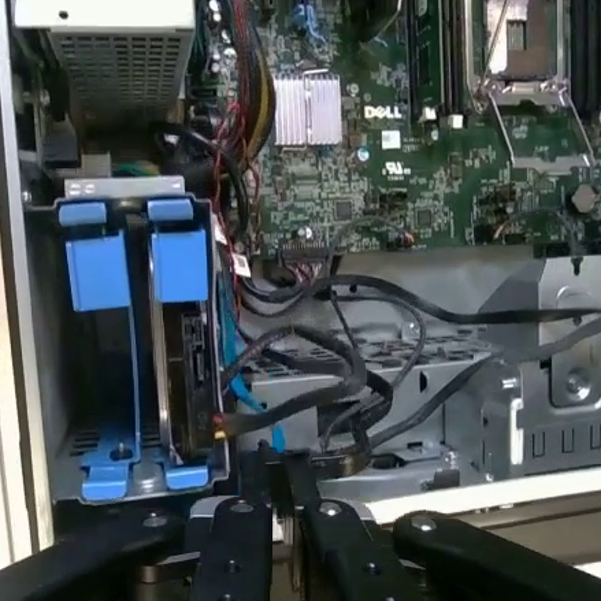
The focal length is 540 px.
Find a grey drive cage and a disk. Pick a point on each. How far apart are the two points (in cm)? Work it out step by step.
Grey drive cage: pixel (119, 188), depth ≈ 20.1 cm
Disk: pixel (196, 382), depth ≈ 21.7 cm
Difference across the image ≈ 7.9 cm
Depth difference = 21.7 - 20.1 = 1.6 cm
Distance = sqrt(difference across the image^2 + depth difference^2) = sqrt(7.9^2 + 1.6^2) = 8.1 cm
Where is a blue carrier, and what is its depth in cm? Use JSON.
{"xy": [180, 256], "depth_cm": 20.6}
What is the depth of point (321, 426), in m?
0.28
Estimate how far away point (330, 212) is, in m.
0.36
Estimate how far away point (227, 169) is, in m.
0.27
